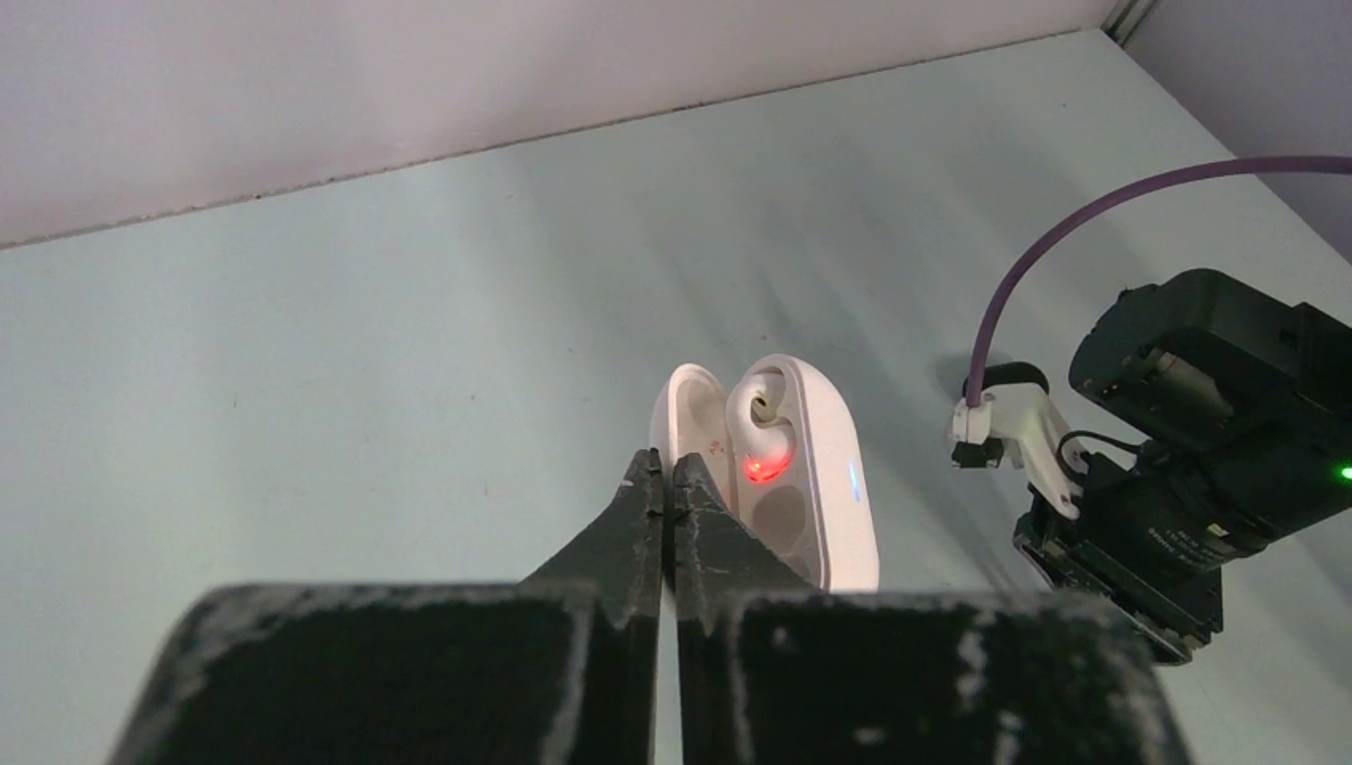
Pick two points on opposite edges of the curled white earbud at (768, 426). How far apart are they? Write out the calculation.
True size ~ 1.2 cm
Edge pixels: (737, 432), (789, 423)
Size in the image = sqrt((789 - 737)**2 + (432 - 423)**2) = 53 px
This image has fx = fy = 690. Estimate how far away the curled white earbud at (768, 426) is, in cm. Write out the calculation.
Distance = focal length * true size / size in the image = 690 * 1.2 / 53 = 15.6 cm
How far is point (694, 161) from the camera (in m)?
0.604
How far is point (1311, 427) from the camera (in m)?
0.266
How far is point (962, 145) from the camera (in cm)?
65.9
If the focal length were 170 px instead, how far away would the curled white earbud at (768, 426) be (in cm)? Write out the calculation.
Distance = focal length * true size / size in the image = 170 * 1.2 / 53 = 3.8 cm
